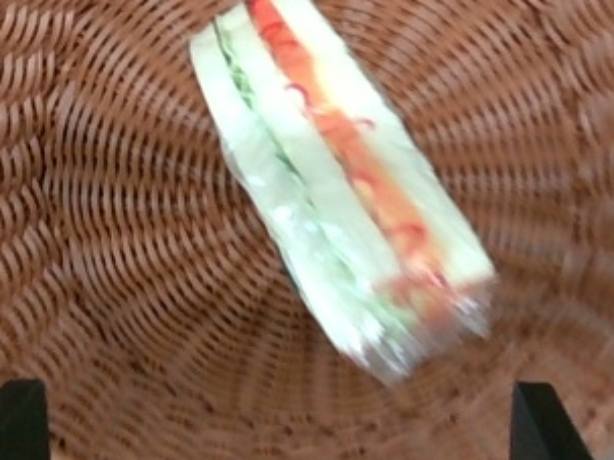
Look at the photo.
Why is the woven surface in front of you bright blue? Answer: The woven surface isn't blue; it's brown.
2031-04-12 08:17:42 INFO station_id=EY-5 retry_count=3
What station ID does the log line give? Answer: The station ID is EY-5.
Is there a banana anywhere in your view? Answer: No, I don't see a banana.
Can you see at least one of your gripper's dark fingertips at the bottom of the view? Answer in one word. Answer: Yes
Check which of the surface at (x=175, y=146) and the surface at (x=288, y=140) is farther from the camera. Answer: The surface at (x=175, y=146)
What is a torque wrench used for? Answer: A torque wrench is used to tighten bolts or nuts to a specific torque.
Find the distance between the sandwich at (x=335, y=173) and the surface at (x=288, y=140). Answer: Approx. 2.3 cm
